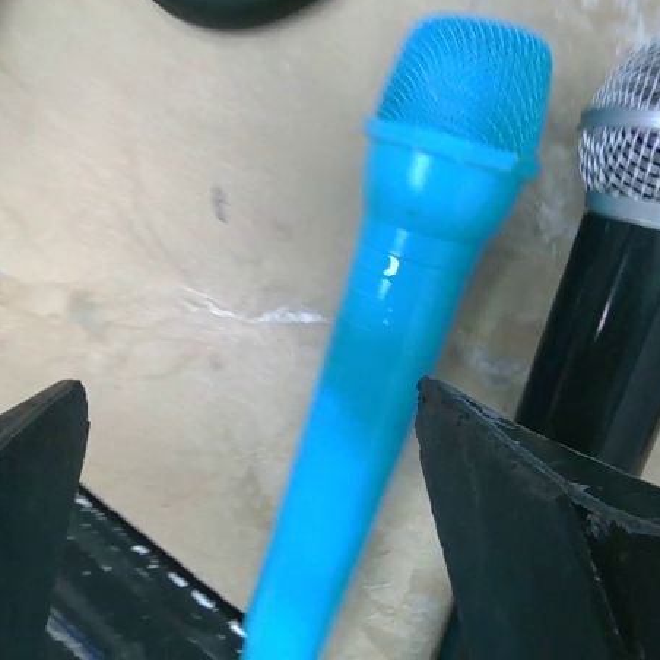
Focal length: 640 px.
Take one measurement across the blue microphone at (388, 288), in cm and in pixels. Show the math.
True size ≈ 18.5 cm
Edges: (260, 575), (506, 25)
Apparent size = sqrt((506 - 260)^2 + (575 - 25)^2) = 603 px
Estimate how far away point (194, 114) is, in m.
0.24
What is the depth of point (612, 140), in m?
0.15
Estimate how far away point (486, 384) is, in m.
0.21
